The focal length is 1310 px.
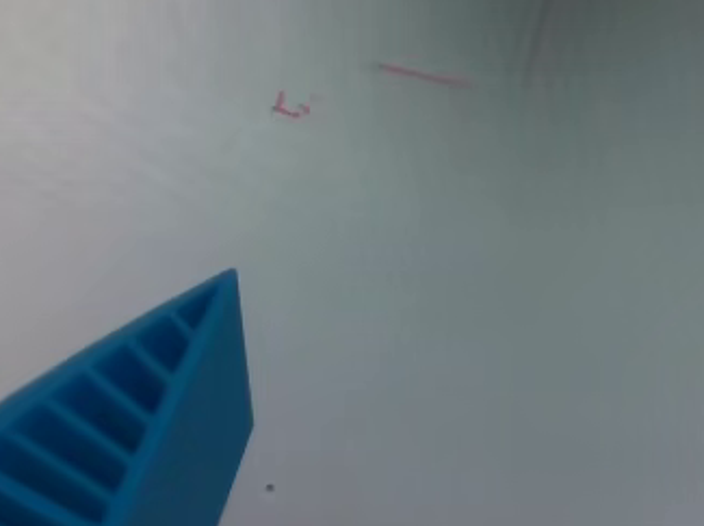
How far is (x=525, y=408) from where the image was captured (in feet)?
1.516

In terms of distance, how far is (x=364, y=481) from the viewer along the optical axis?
0.478m

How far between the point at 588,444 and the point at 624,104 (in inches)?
4.96

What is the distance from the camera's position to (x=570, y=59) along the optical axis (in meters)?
0.414

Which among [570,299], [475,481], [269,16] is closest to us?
[269,16]

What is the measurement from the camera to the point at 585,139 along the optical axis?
1.389 ft

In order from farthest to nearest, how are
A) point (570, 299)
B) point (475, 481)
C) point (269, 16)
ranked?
point (475, 481)
point (570, 299)
point (269, 16)

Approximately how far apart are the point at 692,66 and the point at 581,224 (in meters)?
0.064

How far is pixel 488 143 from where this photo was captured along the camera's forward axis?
0.427 metres

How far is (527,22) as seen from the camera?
0.410 meters

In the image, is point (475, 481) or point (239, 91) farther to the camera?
point (475, 481)

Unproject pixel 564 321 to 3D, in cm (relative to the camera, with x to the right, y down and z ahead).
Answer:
(7.3, 2.0, 44.8)

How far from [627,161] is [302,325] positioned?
125 millimetres

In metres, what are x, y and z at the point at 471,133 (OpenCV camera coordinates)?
(0.039, -0.042, 0.426)

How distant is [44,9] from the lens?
423mm

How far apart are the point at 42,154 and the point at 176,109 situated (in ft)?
0.156

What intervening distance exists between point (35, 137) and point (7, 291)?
57mm

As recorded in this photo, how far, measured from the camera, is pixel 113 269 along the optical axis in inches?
17.98

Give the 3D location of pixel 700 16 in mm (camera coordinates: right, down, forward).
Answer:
(110, -78, 405)

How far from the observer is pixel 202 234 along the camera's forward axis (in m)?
0.448

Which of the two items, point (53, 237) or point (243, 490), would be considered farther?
point (243, 490)

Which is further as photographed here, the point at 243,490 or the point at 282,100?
the point at 243,490
